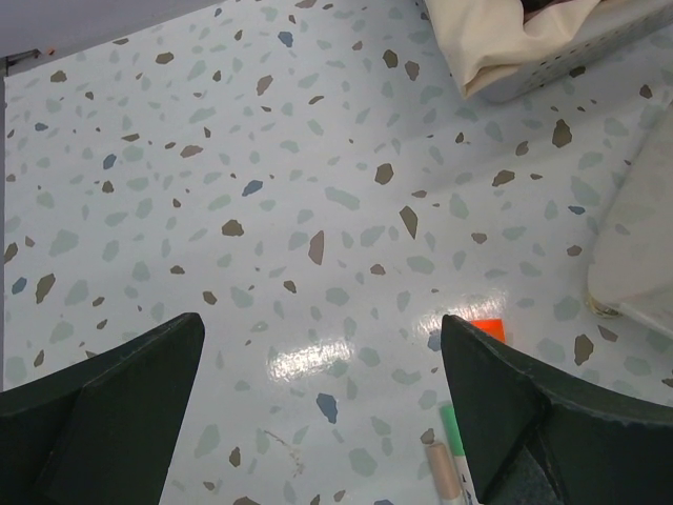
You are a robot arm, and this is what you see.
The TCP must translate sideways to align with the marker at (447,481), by 7.3 centimeters to the right.
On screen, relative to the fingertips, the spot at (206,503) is lower.
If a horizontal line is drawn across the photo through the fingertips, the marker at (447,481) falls below it.
